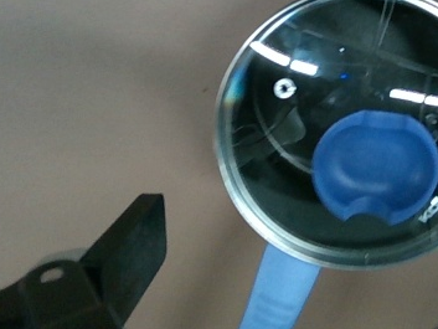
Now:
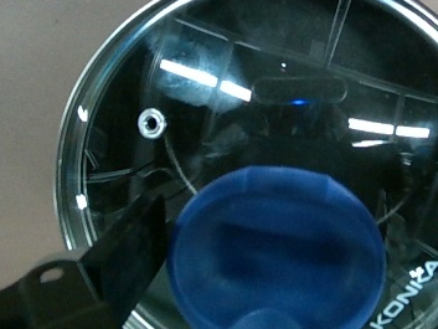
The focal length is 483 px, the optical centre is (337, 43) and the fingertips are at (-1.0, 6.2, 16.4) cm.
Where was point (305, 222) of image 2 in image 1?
[393, 143]
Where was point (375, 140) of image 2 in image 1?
[411, 107]
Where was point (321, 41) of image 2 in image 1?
[371, 33]
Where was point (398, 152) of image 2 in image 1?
[427, 115]
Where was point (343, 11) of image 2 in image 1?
[387, 13]
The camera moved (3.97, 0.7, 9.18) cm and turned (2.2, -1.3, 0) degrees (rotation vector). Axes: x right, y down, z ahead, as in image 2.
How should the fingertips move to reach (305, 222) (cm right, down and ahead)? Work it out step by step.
In image 1: (393, 143)
Lens distortion: small
With the camera's turn undone = (393, 143) rotated by (-2.2, 1.3, 0) degrees = (405, 163)
Disparity in x = 405 - 305 = 100 px
Pixels from centre = 405 - 337 = 68 px
Depth = (focal length * move right - pixels from centre * move ahead) / disparity = (483 * 3.97 - 68 * 9.18) / 100 = (1917.51 - 624.24) / 100 = 1293.27 / 100 = 12.9 cm
Right of the camera = (x - centre x) * depth / focal length = (305 - 337) * 12.9 / 483 = -0.9 cm
Down from the camera = (y - centre y) * depth / focal length = (222 - 43) * 12.9 / 483 = 4.8 cm
From the fingertips = (right, down, depth) - fingertips = (-0.9, 4.8, 12.9) - (-1.0, 6.2, 16.4) = (0.1, -1.4, -3.5) cm
Between the fingers? maybe
